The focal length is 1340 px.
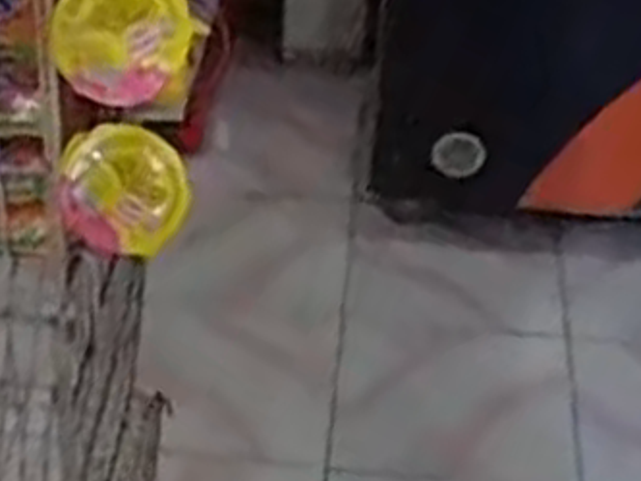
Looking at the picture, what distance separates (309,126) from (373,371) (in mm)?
530

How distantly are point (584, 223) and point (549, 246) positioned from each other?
0.238 feet

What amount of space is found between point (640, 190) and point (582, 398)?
15.36 inches

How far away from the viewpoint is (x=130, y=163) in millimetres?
771

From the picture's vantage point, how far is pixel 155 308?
64.47 inches

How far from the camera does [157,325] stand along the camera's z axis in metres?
1.661

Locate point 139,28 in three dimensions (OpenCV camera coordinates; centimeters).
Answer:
(-9.5, -11.1, 71.0)

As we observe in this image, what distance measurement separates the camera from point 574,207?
193.1 cm

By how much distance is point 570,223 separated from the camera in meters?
1.929

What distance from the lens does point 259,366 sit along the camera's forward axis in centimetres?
170.2

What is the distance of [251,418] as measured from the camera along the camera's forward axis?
5.635 ft

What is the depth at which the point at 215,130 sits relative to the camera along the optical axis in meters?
2.126

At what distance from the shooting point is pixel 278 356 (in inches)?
66.82

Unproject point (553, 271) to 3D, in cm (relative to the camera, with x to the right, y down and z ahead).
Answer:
(30.8, 4.5, 191.1)

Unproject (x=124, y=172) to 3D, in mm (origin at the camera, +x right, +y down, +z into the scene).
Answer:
(-112, -39, 772)
